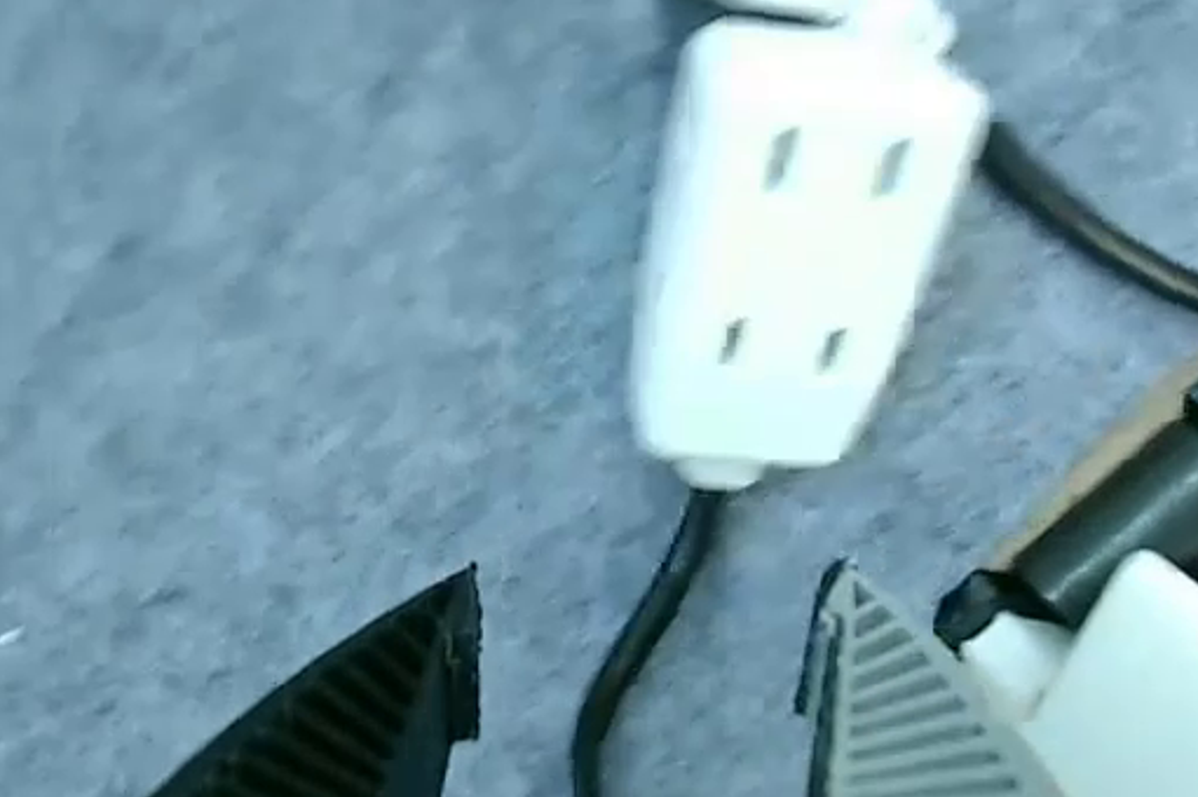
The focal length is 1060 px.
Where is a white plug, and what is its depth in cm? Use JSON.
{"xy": [817, 144], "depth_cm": 12.0}
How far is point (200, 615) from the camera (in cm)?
15.7
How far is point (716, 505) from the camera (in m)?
0.16
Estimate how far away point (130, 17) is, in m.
0.12
